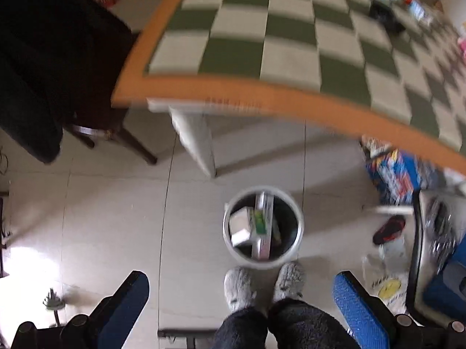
Q1. In this image, which is closer: the green-and-white checkered table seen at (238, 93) or the white round trash bin?
A1. the green-and-white checkered table

Q2. Planning a pinch grasp on the white round trash bin: how wide is it?
A2. 10.1 inches

